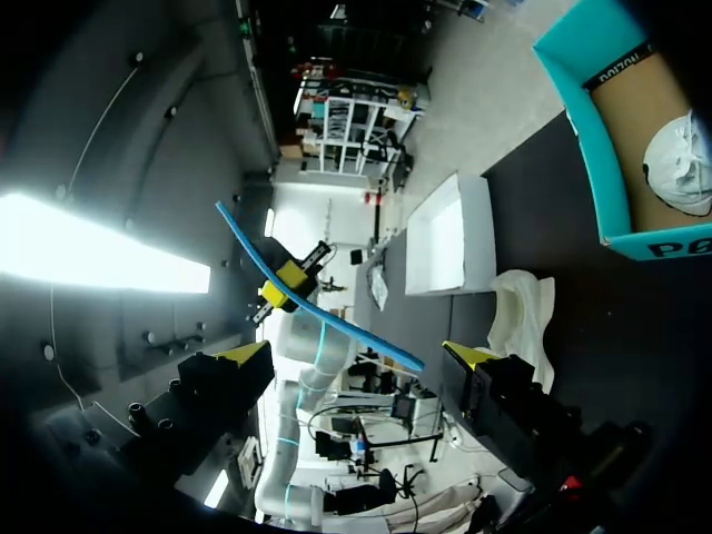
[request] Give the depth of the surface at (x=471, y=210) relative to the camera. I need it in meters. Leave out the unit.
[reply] 0.50
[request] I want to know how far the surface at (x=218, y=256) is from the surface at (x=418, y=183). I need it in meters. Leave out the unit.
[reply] 3.89
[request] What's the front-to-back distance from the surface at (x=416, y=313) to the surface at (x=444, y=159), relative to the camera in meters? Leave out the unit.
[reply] 1.36
